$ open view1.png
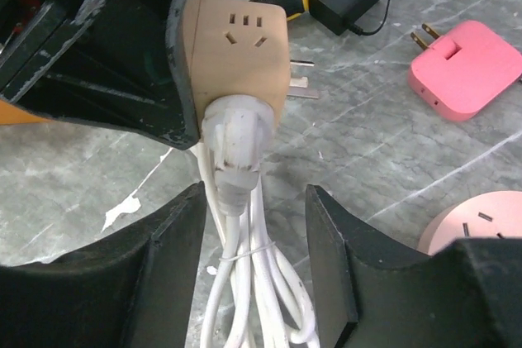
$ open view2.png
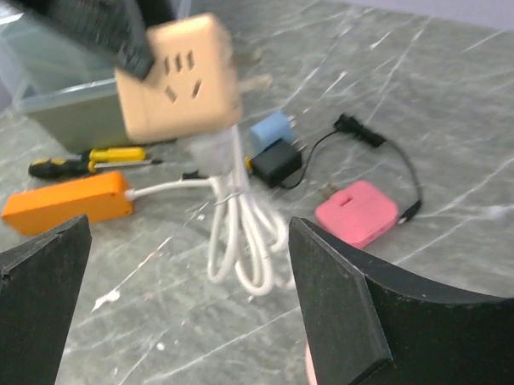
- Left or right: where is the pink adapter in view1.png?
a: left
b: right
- b: right
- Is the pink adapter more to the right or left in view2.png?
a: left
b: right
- b: right
